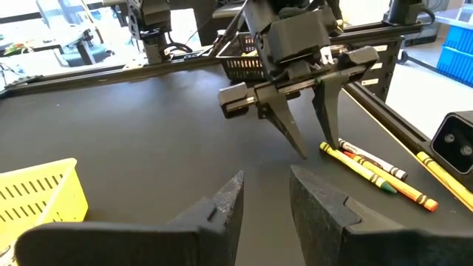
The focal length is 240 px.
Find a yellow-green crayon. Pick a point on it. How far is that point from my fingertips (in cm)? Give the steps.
Where the fingertips would meet: pixel (260, 177), depth ≈ 11.0 cm
Yellow-green crayon: pixel (362, 171), depth ≈ 23.6 cm
Forward = object depth − fingertip depth = 23.6 − 11.0 = 12.6 cm
Right of the fingertips ≈ 11.3 cm
Down from the fingertips ≈ 1.6 cm
Distance = √(forward² + right² + down²) = √(12.6² + 11.3² + 1.6²) = 17.0 cm
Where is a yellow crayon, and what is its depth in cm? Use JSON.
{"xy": [404, 188], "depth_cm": 21.1}
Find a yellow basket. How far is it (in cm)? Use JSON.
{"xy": [41, 193], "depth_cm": 23.4}
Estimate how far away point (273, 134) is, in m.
0.320
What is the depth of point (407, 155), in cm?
25.8
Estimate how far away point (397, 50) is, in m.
0.584
